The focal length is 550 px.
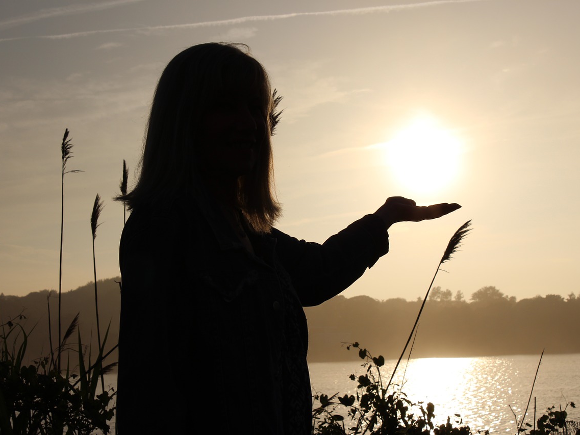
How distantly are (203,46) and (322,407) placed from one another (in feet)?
8.87

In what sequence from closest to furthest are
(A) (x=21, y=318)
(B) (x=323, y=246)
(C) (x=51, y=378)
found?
(B) (x=323, y=246) → (C) (x=51, y=378) → (A) (x=21, y=318)

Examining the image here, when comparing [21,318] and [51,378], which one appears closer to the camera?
[51,378]

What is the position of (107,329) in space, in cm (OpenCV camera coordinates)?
(-102, 63, 310)

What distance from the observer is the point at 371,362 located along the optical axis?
13.3ft

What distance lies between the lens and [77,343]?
3440 mm

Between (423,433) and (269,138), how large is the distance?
2357mm

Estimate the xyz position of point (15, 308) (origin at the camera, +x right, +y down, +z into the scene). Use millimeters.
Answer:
(-2125, 703, 4273)

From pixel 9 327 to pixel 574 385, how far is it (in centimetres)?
4360

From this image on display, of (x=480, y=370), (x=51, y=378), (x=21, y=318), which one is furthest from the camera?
(x=480, y=370)

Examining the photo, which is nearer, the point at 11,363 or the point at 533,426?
the point at 11,363

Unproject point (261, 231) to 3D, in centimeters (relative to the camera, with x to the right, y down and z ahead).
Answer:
(-10, 5, 199)

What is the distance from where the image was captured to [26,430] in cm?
278

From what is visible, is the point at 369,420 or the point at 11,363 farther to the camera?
the point at 369,420

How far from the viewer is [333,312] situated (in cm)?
5962

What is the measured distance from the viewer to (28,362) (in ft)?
10.7

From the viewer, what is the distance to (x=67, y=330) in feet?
11.5

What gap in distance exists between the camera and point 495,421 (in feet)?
102

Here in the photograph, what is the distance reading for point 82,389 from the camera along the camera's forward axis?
2845 millimetres

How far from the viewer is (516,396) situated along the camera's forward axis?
44287 mm

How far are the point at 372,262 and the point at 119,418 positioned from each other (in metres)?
1.25

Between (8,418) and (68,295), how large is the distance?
18.4 feet

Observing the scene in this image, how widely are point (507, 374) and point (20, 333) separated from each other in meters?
72.8
